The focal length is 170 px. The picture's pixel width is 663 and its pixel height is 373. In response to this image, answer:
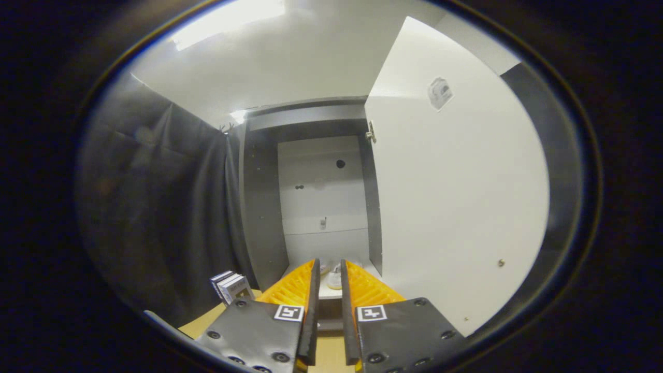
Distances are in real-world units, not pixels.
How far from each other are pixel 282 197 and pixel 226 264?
2.320ft

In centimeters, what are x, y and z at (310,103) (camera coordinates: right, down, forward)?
(-8.0, -31.2, 44.6)

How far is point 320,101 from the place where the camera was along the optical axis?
44.4cm

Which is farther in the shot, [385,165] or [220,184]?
[220,184]

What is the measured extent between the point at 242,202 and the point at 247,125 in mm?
268

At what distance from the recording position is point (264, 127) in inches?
17.78

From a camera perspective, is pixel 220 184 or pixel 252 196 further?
pixel 220 184

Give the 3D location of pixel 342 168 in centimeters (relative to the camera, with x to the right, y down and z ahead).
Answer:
(2.5, -11.5, 68.0)

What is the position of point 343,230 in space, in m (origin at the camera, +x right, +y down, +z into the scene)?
(0.029, 0.170, 0.656)

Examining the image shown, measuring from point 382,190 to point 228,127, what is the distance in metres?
1.363

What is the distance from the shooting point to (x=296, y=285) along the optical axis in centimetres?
10.2

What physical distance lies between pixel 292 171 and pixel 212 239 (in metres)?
0.698

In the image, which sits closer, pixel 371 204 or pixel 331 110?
pixel 331 110

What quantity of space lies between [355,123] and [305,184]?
331 mm

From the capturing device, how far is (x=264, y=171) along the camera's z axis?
53.2cm

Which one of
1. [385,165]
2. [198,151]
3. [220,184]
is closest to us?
[385,165]

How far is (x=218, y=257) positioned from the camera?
0.771 m

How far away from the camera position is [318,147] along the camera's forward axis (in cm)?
68.5

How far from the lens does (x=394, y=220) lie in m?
0.339

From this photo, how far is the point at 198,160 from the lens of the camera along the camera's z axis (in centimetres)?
75.4

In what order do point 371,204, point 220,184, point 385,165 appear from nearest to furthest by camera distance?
point 385,165 < point 371,204 < point 220,184

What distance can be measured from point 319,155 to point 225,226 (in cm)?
83.2

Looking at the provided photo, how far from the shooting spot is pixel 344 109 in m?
0.463
